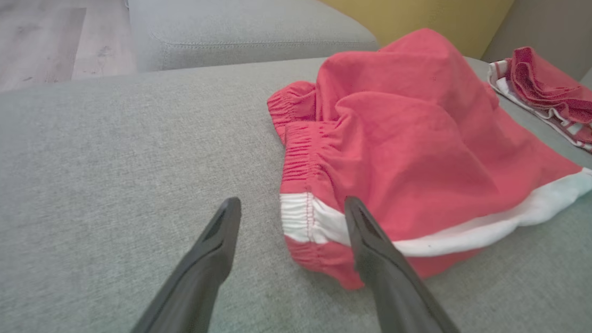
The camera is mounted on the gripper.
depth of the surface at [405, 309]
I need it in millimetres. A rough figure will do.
61 millimeters

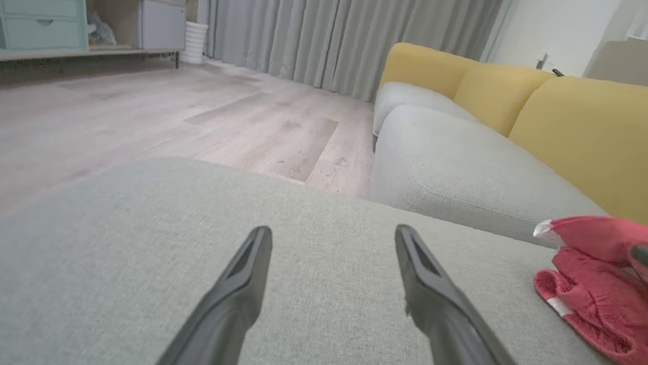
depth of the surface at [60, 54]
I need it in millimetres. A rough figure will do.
1648 millimeters

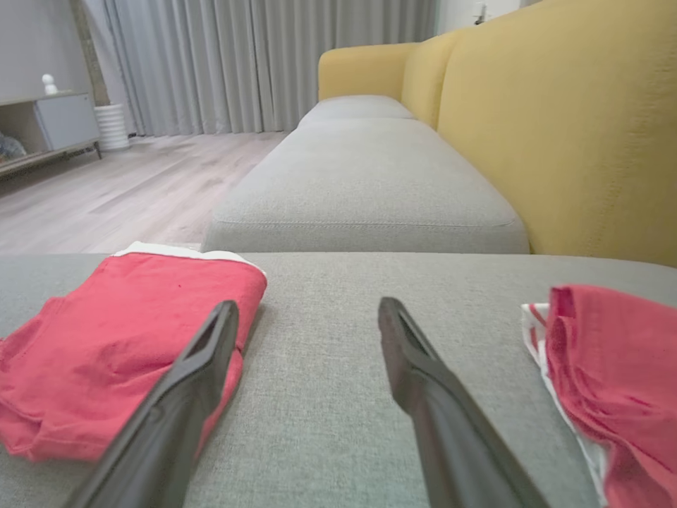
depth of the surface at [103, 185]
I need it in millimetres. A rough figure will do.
1996 millimeters

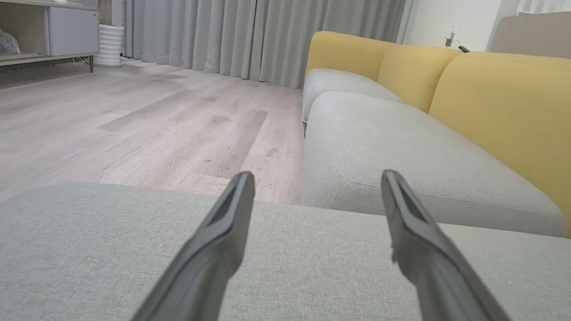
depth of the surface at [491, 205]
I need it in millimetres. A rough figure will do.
621 millimeters

